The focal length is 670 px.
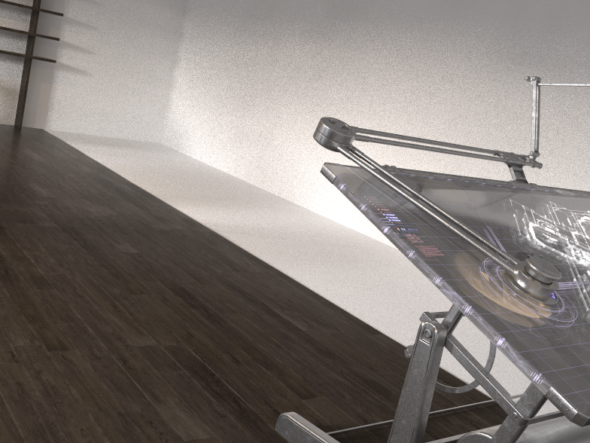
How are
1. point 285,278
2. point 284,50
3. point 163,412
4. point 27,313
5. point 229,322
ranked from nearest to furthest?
point 163,412, point 27,313, point 229,322, point 285,278, point 284,50

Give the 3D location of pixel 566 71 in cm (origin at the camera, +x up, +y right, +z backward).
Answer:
(96, 174, -430)

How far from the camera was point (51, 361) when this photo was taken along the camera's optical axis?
7.67 ft

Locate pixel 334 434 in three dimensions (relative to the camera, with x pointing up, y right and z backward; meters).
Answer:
(-0.70, 0.13, -2.27)

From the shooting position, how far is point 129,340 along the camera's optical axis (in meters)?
2.63

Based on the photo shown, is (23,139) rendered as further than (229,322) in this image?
Yes

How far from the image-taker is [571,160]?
4263 mm

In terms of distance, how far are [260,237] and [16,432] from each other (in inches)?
116

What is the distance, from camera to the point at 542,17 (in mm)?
4429

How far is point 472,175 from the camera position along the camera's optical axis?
4.83 meters

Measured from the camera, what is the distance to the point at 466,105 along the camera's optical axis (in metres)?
4.88

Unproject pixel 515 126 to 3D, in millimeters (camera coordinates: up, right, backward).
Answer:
(645, 1502, -4572)

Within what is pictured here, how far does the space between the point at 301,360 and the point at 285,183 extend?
3810mm

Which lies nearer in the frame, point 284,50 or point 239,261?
point 239,261

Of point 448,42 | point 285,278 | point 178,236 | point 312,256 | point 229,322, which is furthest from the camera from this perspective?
point 448,42

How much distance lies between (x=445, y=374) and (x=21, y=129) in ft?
19.3

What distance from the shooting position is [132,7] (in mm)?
7846

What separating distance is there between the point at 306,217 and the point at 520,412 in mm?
4295

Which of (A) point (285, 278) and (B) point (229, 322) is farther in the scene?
(A) point (285, 278)

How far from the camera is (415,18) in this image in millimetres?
5284

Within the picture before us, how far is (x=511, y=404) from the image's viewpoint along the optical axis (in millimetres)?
1618

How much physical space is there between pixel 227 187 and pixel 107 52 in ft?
8.95

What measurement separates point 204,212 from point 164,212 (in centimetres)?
42
